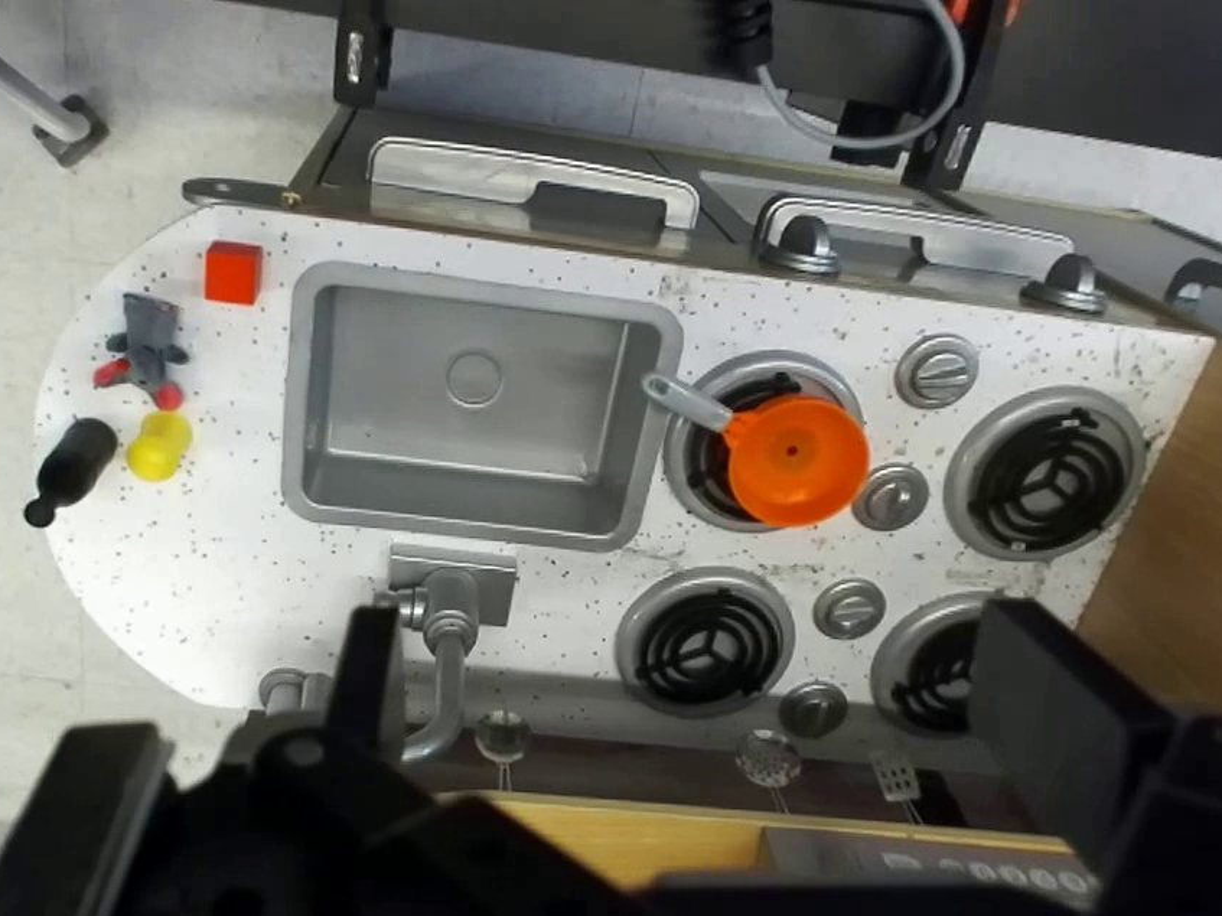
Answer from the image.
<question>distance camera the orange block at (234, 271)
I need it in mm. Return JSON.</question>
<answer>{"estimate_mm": 647}</answer>
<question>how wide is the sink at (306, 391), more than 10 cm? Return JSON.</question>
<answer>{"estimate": true}</answer>
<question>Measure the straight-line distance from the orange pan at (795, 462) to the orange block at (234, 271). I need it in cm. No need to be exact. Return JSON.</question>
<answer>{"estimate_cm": 38}</answer>
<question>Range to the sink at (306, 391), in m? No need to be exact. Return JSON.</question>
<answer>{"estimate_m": 0.71}</answer>
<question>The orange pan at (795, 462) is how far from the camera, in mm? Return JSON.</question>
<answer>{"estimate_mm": 697}</answer>
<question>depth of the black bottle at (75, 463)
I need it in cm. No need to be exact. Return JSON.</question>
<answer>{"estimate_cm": 70}</answer>
